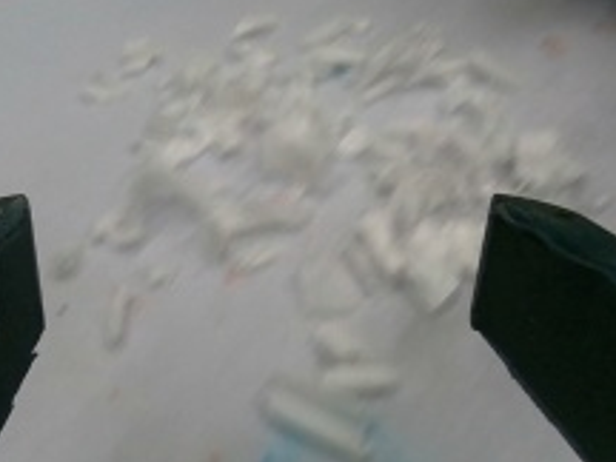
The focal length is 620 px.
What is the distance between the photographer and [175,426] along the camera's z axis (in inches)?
7.38

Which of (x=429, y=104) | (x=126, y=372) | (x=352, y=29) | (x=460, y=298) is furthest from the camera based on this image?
(x=352, y=29)

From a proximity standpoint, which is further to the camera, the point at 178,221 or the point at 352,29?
the point at 352,29

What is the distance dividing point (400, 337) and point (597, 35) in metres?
0.216

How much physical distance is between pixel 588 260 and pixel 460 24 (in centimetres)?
28.9

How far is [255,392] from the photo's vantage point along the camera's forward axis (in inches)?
7.71

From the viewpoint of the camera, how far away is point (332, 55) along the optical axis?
33.4 centimetres

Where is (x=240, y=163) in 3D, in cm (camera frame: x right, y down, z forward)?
(-3.0, -2.9, 27.4)

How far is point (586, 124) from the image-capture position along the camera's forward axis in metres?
0.287

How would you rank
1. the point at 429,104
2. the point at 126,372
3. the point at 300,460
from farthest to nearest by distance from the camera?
the point at 429,104 → the point at 126,372 → the point at 300,460

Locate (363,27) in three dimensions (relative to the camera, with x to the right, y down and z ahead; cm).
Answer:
(2.9, -11.1, 35.2)

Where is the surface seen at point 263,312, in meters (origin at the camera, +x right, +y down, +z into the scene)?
(-0.016, 0.029, 0.218)

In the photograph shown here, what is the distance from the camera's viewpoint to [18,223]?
94mm

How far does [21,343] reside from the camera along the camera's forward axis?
0.092m

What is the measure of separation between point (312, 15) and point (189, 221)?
0.171 meters

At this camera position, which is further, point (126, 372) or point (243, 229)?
point (243, 229)

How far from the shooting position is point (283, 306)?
22.0cm

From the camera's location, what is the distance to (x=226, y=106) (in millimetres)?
305

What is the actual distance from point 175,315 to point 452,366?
0.312ft

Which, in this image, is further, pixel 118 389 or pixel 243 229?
pixel 243 229

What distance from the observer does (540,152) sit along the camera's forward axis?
10.80 inches

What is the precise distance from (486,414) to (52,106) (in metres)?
0.251
